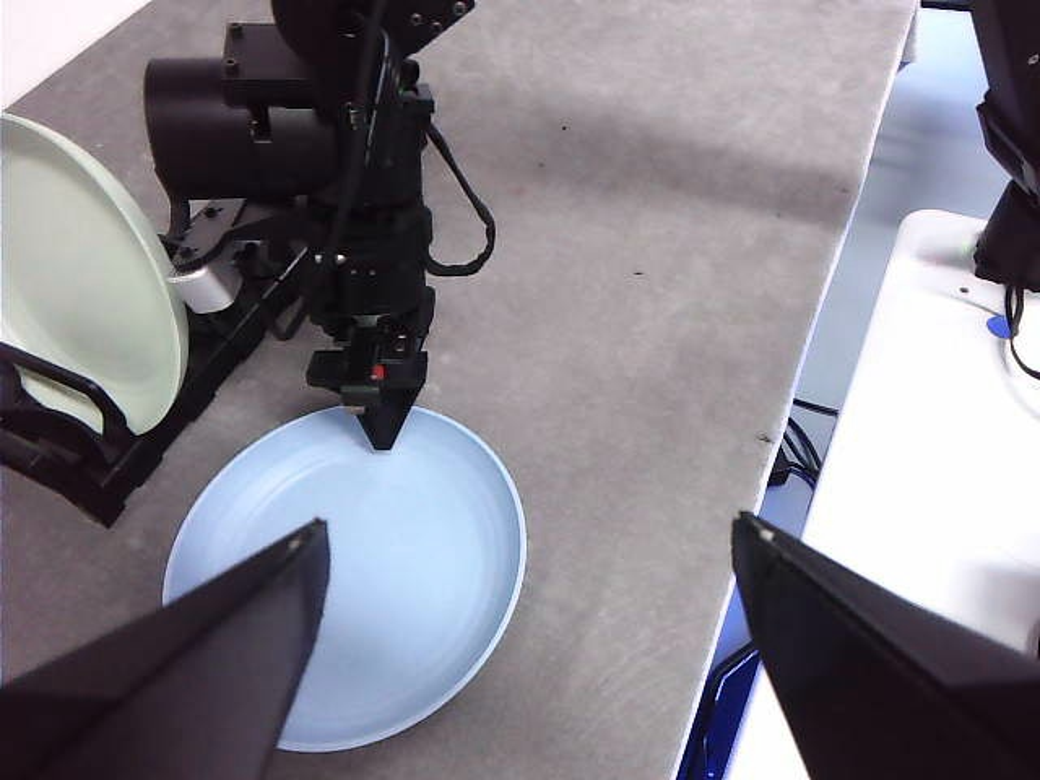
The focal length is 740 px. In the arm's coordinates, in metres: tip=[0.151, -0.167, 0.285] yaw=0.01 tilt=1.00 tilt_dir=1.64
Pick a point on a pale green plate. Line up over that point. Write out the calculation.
Pale green plate: at (73, 268)
Where the gripper would land: below the image
Offset right in the image ≈ -0.295 m
Offset up in the image ≈ 0.276 m
Image right, in the arm's axes = (cos(yaw), sin(yaw)) = (cos(0.01), sin(0.01)) = (1.000, 0.010)
Image up, in the arm's axes = (-sin(yaw), cos(yaw)) = (-0.010, 1.000)
Move = offset right × image right + offset up × image up = -0.295 × (1.000, 0.010) + 0.276 × (-0.010, 1.000) = (-0.298, 0.273) m
Target = tip + move = (0.151, -0.167) + (-0.298, 0.273) = (-0.147, 0.106) m
Length of the move = √((-0.298)² + 0.273²) = 0.404 m
Lined up to begin with (within 0.02 m)? 0.404 ≥ 0.02, so no
